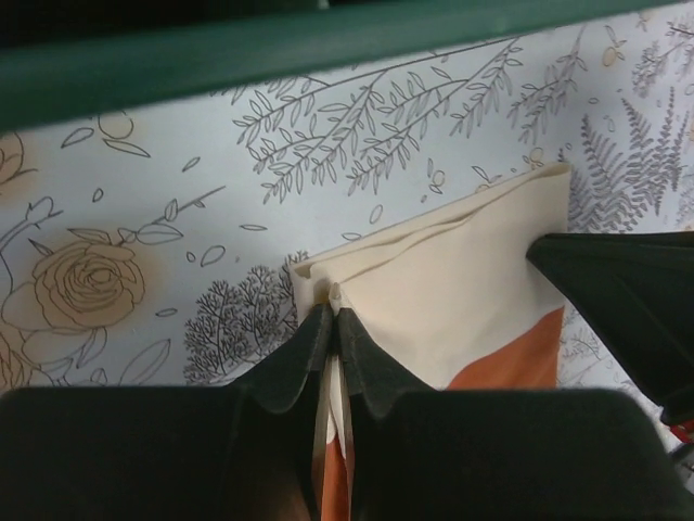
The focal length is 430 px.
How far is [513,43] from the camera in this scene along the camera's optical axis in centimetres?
15.9

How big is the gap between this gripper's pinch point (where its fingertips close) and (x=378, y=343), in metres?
0.029

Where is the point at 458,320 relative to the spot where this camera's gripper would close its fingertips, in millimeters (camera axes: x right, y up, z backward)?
(55, -7, -43)

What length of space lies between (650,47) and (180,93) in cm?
21.8

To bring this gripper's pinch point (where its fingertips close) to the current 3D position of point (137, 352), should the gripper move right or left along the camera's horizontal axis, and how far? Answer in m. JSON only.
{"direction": "left", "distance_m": 0.060}

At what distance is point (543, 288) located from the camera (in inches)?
8.51

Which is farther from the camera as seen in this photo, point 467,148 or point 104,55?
point 467,148

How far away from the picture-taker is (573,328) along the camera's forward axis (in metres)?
0.258

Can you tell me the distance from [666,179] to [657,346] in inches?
5.28

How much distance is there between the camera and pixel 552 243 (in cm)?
19.1

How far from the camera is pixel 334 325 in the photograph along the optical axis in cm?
14.6

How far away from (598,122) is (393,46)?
0.124 m

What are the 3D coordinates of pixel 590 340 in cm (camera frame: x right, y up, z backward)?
(16.4, -4.9, -27.4)

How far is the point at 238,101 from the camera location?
118 mm

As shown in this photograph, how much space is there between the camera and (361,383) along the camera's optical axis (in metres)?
0.081

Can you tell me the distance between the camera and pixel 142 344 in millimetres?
128

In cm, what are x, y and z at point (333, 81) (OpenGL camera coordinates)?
(-0.2, 5.6, -13.0)

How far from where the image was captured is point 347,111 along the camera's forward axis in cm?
13.5

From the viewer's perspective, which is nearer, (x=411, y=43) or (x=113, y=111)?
(x=113, y=111)

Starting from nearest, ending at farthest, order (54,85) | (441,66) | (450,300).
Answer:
(54,85) → (441,66) → (450,300)

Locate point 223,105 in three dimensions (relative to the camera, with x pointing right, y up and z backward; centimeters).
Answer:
(-3.2, 4.4, -11.7)

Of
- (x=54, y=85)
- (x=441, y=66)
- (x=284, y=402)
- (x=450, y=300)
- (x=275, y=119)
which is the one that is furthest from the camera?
(x=450, y=300)

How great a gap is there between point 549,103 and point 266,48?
0.126 meters

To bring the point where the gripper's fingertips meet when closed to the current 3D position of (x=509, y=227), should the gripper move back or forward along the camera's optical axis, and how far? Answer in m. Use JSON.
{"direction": "forward", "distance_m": 0.042}

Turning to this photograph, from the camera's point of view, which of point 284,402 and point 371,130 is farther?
point 371,130

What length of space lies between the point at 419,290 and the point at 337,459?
0.079m

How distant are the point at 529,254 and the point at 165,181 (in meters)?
0.162
